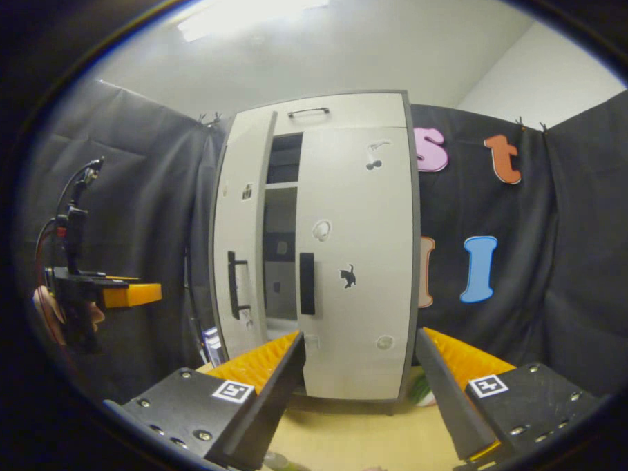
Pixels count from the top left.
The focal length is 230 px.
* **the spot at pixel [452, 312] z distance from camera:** 0.738m
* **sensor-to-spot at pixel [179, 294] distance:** 1.026m
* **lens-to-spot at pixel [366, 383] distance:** 0.409m
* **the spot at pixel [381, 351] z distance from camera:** 0.409m
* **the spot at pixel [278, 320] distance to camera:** 0.694m
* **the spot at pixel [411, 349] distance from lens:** 0.391m
